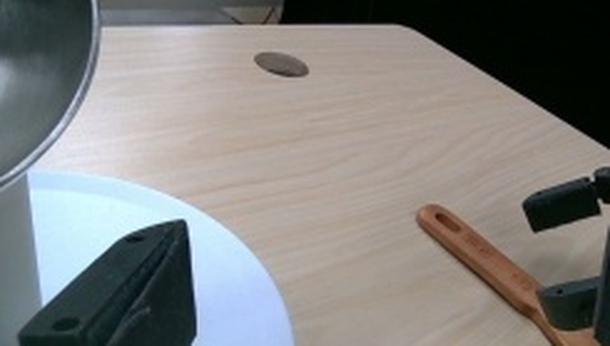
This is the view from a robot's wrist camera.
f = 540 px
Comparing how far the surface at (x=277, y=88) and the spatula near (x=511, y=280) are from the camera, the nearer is the spatula near (x=511, y=280).
